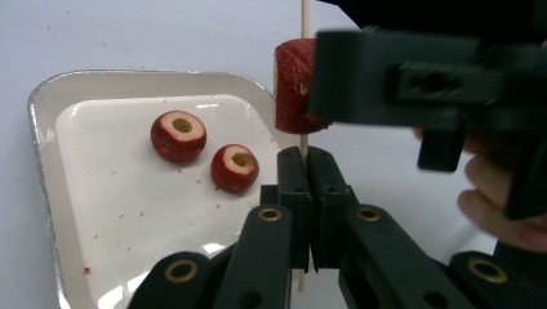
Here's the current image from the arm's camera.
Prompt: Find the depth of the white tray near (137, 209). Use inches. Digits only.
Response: 5.6

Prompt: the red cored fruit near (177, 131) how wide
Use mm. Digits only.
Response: 30

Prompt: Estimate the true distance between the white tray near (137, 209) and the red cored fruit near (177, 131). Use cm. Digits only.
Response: 4.6

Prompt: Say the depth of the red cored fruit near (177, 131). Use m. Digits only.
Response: 0.158

